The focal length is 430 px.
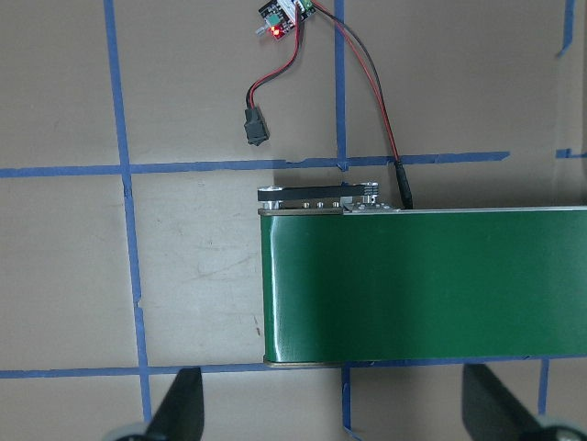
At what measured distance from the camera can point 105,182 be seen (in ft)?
1.55

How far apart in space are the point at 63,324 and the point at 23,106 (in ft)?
0.82

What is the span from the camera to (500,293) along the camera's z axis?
0.42 metres

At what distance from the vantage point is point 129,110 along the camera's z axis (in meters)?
0.46

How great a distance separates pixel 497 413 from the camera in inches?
4.67

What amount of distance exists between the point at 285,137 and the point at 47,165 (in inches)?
10.41

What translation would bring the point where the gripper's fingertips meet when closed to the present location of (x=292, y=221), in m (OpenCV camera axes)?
(-0.016, -0.058, 0.247)

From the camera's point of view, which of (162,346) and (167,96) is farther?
(162,346)

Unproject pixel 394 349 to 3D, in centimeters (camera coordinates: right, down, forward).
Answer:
(9.9, 12.8, 42.7)

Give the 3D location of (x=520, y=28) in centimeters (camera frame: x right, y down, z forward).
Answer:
(23.9, -20.5, 45.1)

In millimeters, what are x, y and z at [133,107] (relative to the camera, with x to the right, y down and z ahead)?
(-175, -123, 459)

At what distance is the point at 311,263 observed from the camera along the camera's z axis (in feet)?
1.35

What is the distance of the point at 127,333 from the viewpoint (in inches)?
19.68

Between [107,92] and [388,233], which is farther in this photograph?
[107,92]

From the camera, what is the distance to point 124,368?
50.7 cm

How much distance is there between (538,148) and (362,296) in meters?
0.26

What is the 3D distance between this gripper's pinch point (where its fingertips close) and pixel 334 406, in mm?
395

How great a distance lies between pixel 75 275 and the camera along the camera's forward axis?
0.49 metres

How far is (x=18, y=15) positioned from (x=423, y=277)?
1.628 feet

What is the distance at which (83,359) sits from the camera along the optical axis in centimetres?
50.4

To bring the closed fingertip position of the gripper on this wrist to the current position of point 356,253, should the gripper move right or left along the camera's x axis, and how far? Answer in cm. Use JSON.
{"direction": "right", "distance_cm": 4.6}

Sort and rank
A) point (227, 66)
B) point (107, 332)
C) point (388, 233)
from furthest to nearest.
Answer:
point (107, 332) → point (227, 66) → point (388, 233)

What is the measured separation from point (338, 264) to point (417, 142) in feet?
0.55

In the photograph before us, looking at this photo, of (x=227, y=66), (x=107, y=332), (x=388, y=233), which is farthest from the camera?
(x=107, y=332)

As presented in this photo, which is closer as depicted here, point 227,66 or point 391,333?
point 391,333

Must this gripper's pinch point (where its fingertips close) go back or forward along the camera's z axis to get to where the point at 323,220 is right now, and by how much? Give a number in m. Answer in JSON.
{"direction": "forward", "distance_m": 0.247}

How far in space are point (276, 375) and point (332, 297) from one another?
0.508ft
